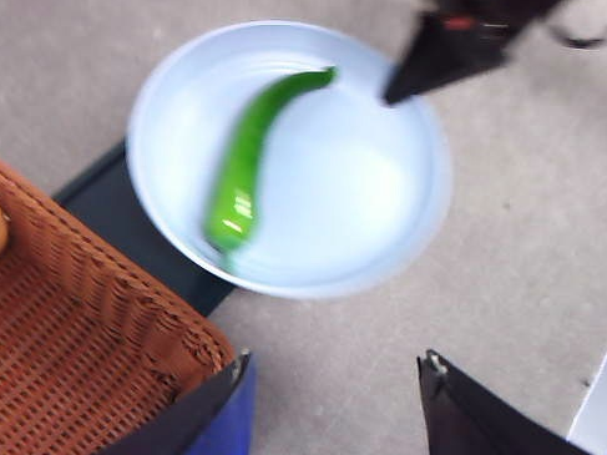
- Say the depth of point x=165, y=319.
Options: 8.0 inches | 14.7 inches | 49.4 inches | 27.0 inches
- 14.7 inches
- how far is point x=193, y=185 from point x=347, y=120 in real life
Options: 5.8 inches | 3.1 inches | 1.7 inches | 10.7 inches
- 5.8 inches
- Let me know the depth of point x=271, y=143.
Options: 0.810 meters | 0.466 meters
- 0.466 meters
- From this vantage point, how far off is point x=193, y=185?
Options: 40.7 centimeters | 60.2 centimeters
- 40.7 centimeters
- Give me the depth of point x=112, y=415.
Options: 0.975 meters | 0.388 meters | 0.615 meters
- 0.388 meters
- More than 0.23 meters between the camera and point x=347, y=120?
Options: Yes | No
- Yes
